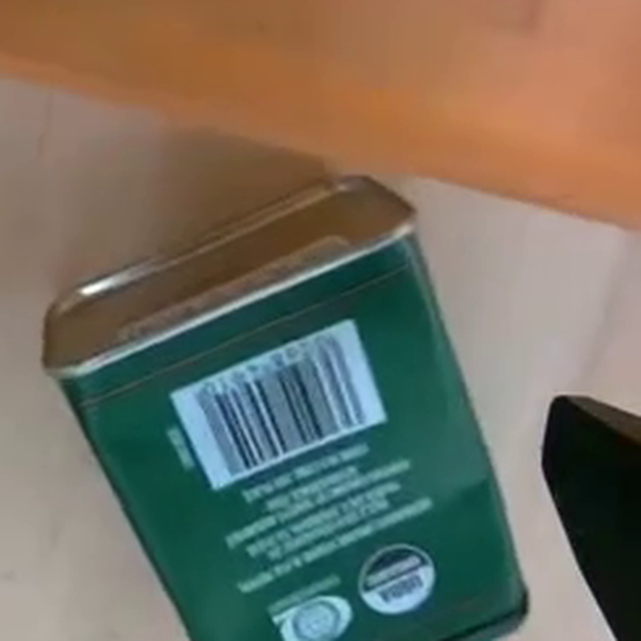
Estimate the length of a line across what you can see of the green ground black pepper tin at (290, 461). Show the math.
Physical size: about 5.6 cm
Edge pixels: (135, 527), (463, 389)
Size in the image = sqrt((463 - 135)^2 + (527 - 389)^2) = 356 px
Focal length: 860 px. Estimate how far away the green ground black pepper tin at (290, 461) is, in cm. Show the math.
Depth = focal length * physical size / size in the image = 860 * 5.6 / 356 = 13.5 cm
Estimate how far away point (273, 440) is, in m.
0.132
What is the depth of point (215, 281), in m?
0.128
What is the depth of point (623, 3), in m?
0.149
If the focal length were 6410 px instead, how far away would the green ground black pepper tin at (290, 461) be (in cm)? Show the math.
Depth = focal length * physical size / size in the image = 6410 * 5.6 / 356 = 100.8 cm
